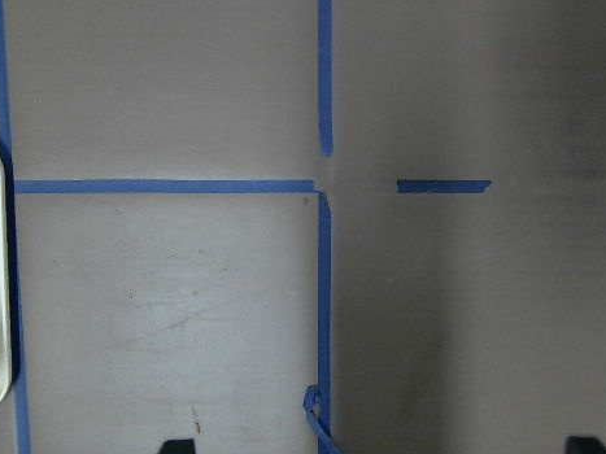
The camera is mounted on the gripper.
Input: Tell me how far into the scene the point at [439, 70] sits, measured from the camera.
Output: 17.7 inches
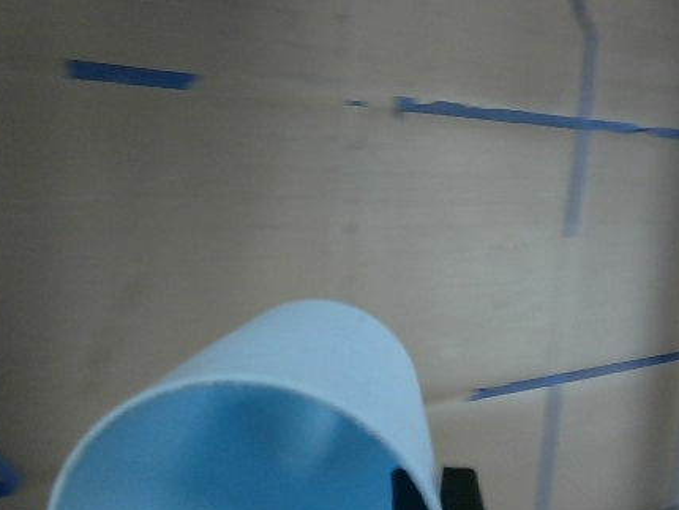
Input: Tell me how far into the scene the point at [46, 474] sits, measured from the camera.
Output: 17.5 inches
